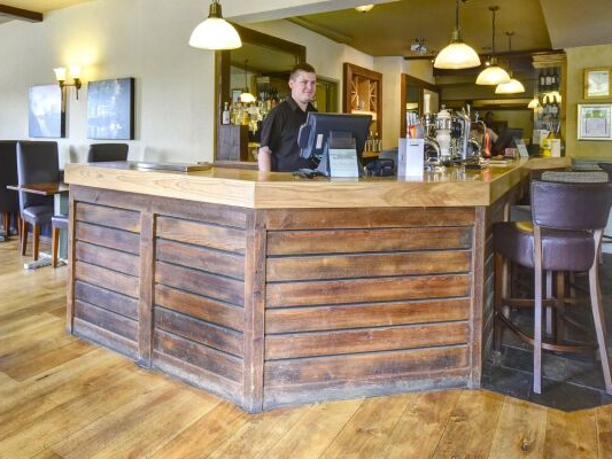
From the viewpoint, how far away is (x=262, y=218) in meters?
2.26

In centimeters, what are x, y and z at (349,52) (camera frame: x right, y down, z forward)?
(66, -267, 797)

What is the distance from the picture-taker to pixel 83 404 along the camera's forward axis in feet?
7.79

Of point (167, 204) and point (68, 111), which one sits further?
point (68, 111)

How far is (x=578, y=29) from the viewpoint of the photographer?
5589mm

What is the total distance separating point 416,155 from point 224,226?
1.12 meters

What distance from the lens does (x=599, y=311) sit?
2621 mm

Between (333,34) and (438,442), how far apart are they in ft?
20.1

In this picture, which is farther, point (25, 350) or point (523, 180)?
point (523, 180)

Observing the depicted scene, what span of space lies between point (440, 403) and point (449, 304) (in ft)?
1.50

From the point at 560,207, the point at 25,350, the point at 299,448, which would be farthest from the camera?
the point at 25,350

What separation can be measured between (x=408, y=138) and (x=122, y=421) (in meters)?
2.01

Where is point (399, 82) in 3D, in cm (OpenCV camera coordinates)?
(157, -249, 896)

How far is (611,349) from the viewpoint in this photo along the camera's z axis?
3.15 m

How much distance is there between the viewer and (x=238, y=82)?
27.9ft

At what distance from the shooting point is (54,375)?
8.76 ft

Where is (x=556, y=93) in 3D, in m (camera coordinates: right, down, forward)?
(3.41, -1.85, 7.25)

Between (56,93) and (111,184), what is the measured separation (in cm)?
469

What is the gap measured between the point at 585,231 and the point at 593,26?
3803 mm

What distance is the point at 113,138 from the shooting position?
613 centimetres

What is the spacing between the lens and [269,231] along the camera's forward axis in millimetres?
2278

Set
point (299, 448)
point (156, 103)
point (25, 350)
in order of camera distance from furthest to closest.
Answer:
point (156, 103), point (25, 350), point (299, 448)

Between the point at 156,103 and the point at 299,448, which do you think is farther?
the point at 156,103
